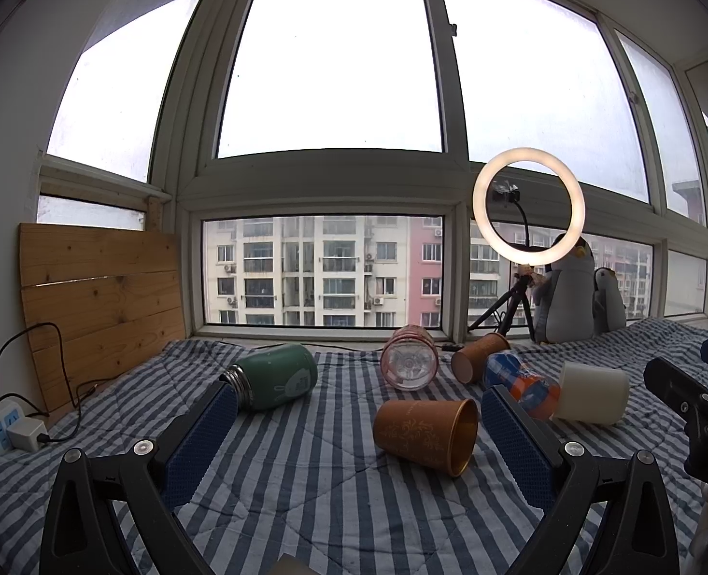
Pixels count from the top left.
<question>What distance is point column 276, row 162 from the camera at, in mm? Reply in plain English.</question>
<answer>The z-distance from the camera to point column 276, row 162 is 657 millimeters.</answer>
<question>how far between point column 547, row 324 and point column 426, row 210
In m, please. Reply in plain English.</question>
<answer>The direct distance between point column 547, row 324 and point column 426, row 210 works out to 0.418 meters.</answer>
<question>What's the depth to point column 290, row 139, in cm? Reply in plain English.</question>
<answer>The estimated depth of point column 290, row 139 from the camera is 67.9 centimeters.</answer>
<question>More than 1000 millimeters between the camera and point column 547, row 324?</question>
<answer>no</answer>
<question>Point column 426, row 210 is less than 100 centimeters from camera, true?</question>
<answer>yes</answer>
